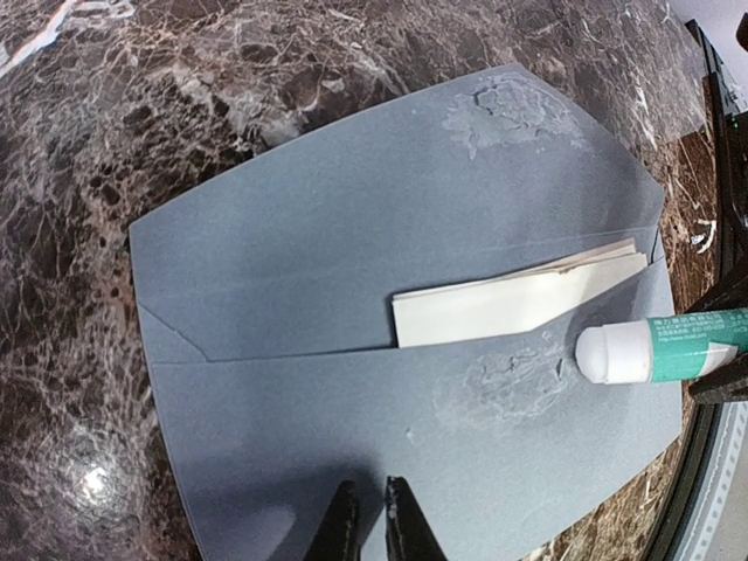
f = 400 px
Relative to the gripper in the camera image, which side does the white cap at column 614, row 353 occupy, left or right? Right.
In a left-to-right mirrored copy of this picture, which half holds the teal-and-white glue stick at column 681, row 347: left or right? Left.
